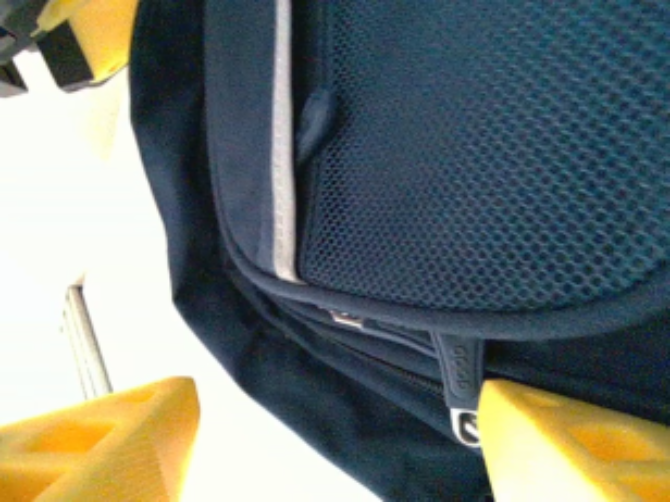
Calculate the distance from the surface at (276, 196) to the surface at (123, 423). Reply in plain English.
Just about 6.0 cm.
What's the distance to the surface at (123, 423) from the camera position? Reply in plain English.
The surface at (123, 423) sits about 7.0 cm away.
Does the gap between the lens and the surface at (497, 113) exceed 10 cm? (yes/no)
no
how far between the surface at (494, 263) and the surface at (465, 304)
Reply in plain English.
Roughly 1.0 cm in a straight line.
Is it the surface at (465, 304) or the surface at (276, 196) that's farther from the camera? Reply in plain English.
I think the surface at (276, 196).
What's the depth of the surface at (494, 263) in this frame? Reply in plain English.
Close to 7.5 cm.
